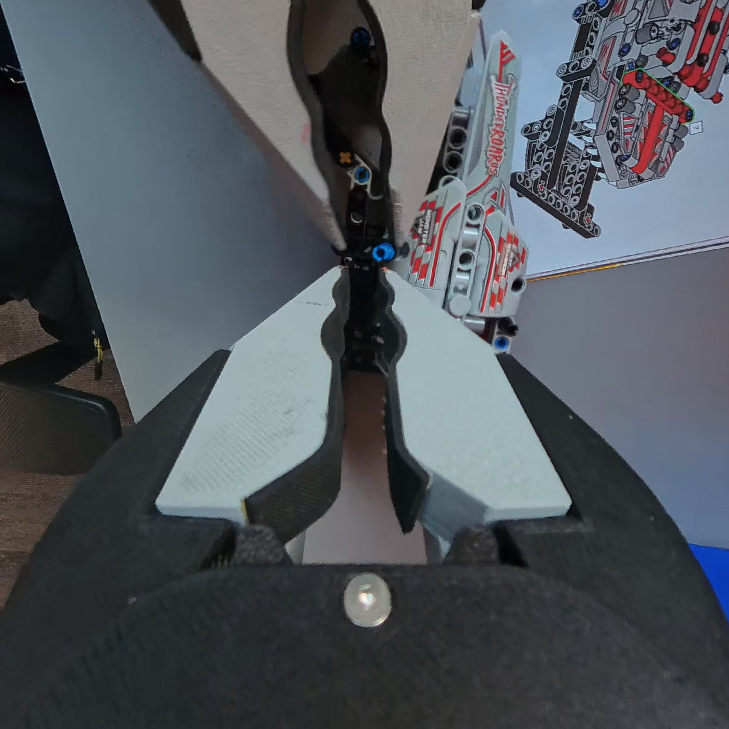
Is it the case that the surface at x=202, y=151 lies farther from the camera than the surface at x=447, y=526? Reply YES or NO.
YES
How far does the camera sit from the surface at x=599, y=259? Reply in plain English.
The surface at x=599, y=259 lies at roughly 189 mm from the camera.
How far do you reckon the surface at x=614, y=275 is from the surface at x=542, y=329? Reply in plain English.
The estimated distance from the surface at x=542, y=329 to the surface at x=614, y=275 is 40 mm.
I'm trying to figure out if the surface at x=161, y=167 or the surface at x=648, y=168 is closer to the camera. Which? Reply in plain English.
The surface at x=161, y=167 and the surface at x=648, y=168 differ in depth, and the closer of them is the surface at x=648, y=168.
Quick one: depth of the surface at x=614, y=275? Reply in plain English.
From where the picture was taken, the surface at x=614, y=275 is about 190 mm away.
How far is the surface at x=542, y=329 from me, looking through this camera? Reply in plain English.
The distance between the camera and the surface at x=542, y=329 comes out to 208 mm.
